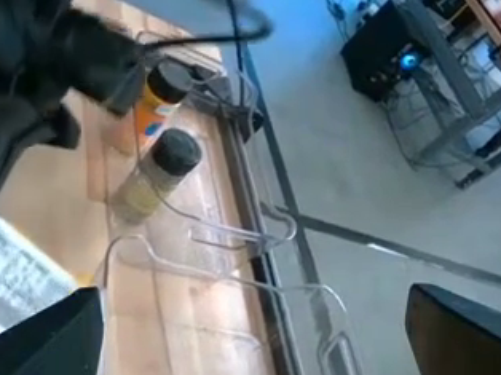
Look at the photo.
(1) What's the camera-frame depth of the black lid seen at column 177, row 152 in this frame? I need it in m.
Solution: 0.489 meters
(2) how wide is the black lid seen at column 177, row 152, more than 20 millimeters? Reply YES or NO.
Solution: YES
